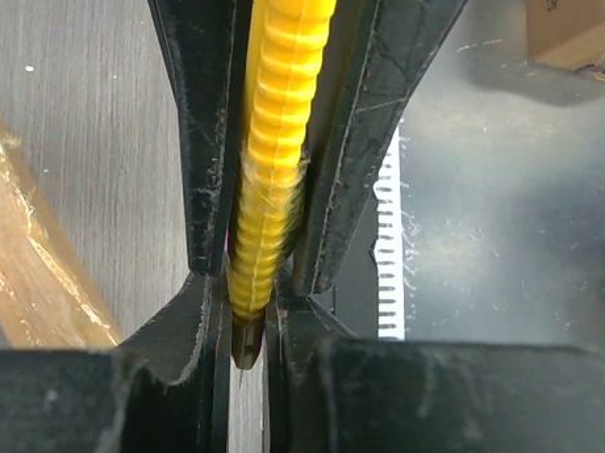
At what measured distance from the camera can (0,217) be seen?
271 mm

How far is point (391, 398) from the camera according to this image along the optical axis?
3.6cm

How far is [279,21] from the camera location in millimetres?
63

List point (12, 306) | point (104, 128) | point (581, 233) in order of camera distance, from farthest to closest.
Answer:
point (581, 233) → point (104, 128) → point (12, 306)

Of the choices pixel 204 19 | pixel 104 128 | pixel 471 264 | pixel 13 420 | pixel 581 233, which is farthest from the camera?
pixel 581 233

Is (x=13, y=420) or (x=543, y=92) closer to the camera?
(x=13, y=420)

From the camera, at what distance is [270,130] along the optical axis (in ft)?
0.243

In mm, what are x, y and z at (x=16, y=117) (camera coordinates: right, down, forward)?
(-215, -82, 366)

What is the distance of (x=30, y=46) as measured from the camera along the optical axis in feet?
1.224

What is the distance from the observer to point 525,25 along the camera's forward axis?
55.6cm

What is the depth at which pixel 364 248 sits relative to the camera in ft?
1.510

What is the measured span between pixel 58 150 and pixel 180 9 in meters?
0.354

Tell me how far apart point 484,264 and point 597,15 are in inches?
9.75

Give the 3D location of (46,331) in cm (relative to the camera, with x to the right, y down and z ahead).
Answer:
(-14.2, 5.9, 27.8)

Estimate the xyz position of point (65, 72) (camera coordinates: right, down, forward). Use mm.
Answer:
(-185, -120, 381)

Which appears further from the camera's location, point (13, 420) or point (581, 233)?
point (581, 233)

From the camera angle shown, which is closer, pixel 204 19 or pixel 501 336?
pixel 204 19

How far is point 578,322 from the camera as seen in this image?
539 mm

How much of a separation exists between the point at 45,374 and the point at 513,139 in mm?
559

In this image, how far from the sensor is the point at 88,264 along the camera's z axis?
377 mm

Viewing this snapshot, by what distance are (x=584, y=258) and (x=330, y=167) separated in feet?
1.801

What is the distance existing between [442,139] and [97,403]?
50.0 cm

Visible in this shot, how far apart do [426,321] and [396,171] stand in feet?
0.450
